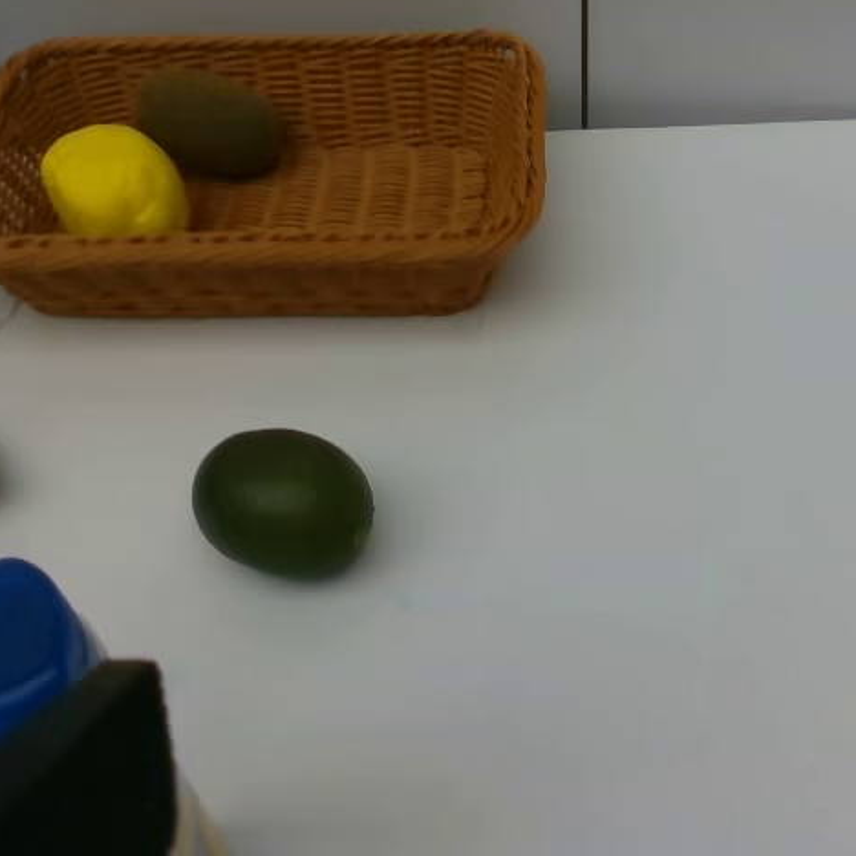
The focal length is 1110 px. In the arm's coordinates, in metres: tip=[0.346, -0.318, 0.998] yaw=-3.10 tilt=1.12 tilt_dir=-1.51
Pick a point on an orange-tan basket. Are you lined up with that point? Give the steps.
Orange-tan basket: pixel (258, 271)
Going straight down, the gripper lands: below the image
Offset right in the image: about -0.137 m
Offset up in the image: about 0.344 m
Image right, in the arm's axes = (cos(yaw), sin(yaw)) = (cos(-3.10), sin(-3.10)) = (-0.999, -0.042)
Image up, in the arm's axes = (-sin(yaw), cos(yaw)) = (0.042, -0.999)
Move = offset right * image right + offset up * image up = -0.137 * (-0.999, -0.042) + 0.344 * (0.042, -0.999) = (0.151, -0.338) m
New position = tip + move = (0.346, -0.318) + (0.151, -0.338) = (0.497, -0.656) m
Length of the move = sqrt(0.151^2 + (-0.338)^2) = 0.370 m
Lined up (within 0.02 m)? 0.370 >= 0.02, so no
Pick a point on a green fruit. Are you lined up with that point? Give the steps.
Green fruit: pixel (284, 505)
Going straight down, the gripper lands: below the image
Offset right in the image: about -0.105 m
Offset up in the image: about 0.203 m
Image right, in the arm's axes = (cos(yaw), sin(yaw)) = (cos(-3.10), sin(-3.10)) = (-0.999, -0.042)
Image up, in the arm's axes = (-sin(yaw), cos(yaw)) = (0.042, -0.999)
Move = offset right * image right + offset up * image up = -0.105 * (-0.999, -0.042) + 0.203 * (0.042, -0.999) = (0.113, -0.198) m
New position = tip + move = (0.346, -0.318) + (0.113, -0.198) = (0.459, -0.516) m
Length of the move = sqrt(0.113^2 + (-0.198)^2) = 0.228 m
Lined up (within 0.02 m)? 0.228 >= 0.02, so no
